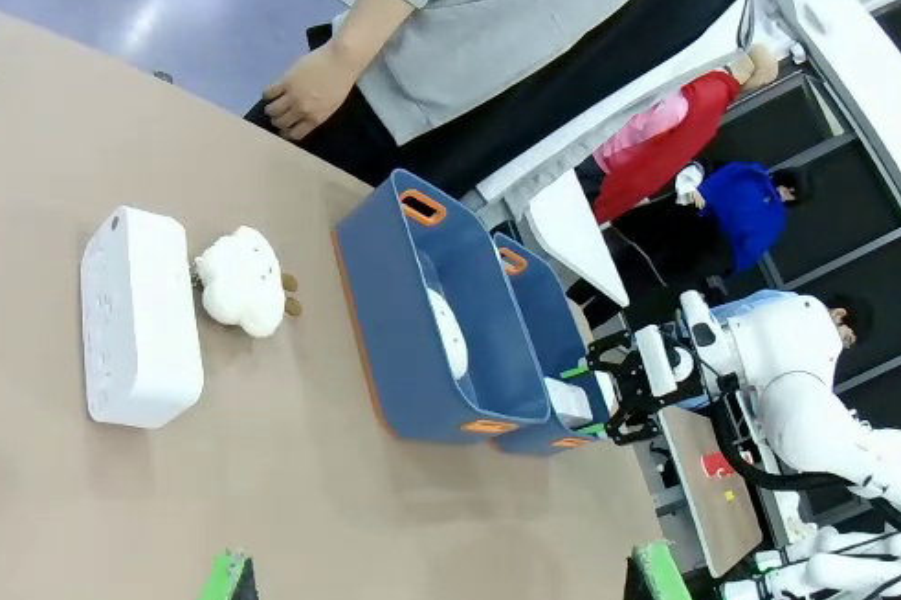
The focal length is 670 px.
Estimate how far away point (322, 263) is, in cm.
65.5
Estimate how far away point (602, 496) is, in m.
1.026
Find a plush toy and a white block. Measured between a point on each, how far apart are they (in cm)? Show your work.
Plush toy: at (244, 281), depth: about 48.7 cm
White block: at (142, 349), depth: about 35.1 cm
Gap across the image: about 6.2 cm
Depth gap = 48.7 - 35.1 = 13.6 cm
Total distance = sqrt(gap across the image^2 + depth gap^2) = sqrt(6.2^2 + 13.6^2) = 14.9 cm
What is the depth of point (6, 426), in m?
0.330
